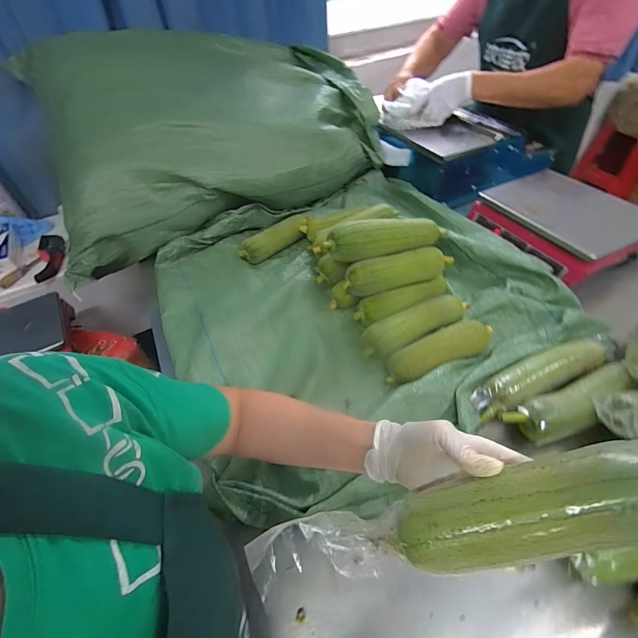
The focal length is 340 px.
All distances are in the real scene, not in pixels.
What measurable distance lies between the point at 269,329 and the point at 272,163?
424mm

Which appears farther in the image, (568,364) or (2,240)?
(2,240)

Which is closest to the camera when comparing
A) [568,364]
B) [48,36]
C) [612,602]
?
[612,602]

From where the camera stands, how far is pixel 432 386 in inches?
21.80

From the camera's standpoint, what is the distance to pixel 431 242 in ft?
2.241

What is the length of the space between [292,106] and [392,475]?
2.886 ft

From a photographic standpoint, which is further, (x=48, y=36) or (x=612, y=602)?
(x=48, y=36)

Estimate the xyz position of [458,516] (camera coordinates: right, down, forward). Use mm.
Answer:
(105, 149, 260)

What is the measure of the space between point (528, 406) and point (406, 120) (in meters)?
0.815

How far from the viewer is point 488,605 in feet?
1.343

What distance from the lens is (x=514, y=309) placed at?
649 mm

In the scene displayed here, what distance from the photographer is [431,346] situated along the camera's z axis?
0.602m

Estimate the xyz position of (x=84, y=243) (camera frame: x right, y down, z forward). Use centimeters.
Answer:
(-53.6, -17.4, 78.1)

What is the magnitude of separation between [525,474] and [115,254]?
0.908 meters

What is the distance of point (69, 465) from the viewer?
0.193 meters

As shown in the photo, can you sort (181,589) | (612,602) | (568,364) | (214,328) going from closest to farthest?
(181,589) → (612,602) → (568,364) → (214,328)

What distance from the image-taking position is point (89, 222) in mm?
762

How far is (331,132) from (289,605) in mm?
957

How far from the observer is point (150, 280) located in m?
1.039

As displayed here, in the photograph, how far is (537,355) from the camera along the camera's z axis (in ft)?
1.879

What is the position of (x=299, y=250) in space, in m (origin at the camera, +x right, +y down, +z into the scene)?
(-0.050, -0.176, 0.877)

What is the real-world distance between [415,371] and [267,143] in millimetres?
641
